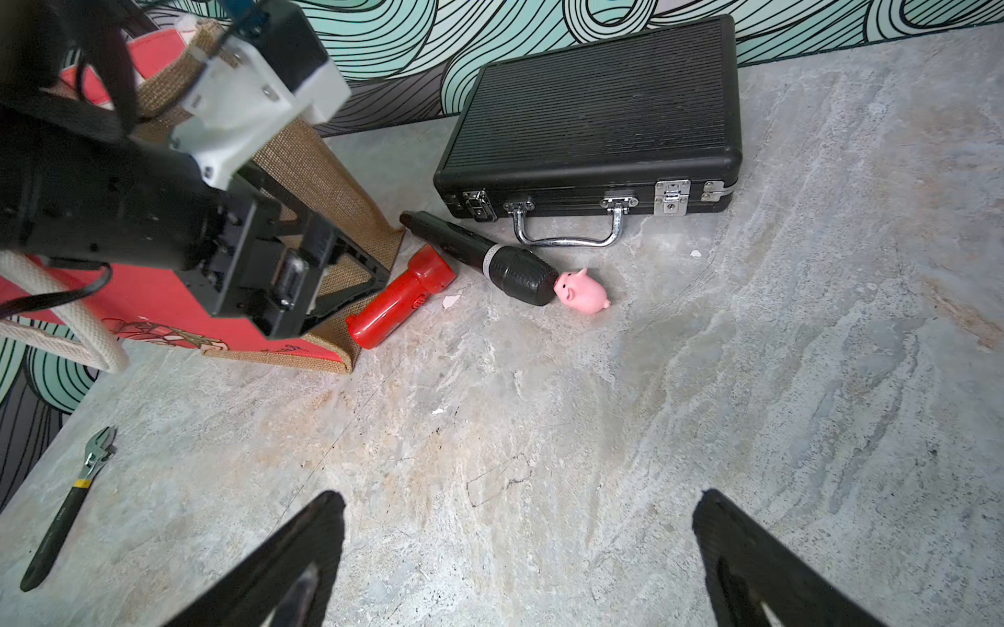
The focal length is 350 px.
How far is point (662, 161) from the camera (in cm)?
30.5
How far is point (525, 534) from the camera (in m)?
0.262
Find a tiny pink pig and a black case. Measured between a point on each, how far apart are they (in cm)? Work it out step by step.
Tiny pink pig: pixel (580, 292), depth ≈ 31.0 cm
Black case: pixel (608, 118), depth ≈ 35.4 cm
Offset in the image plane ≈ 16.9 cm
Depth offset = 35.4 − 31.0 = 4.4 cm
Straight-line distance = √(offset in the image plane² + depth offset²) = √(16.9² + 4.4²) = 17.5 cm
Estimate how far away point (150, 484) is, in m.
0.393
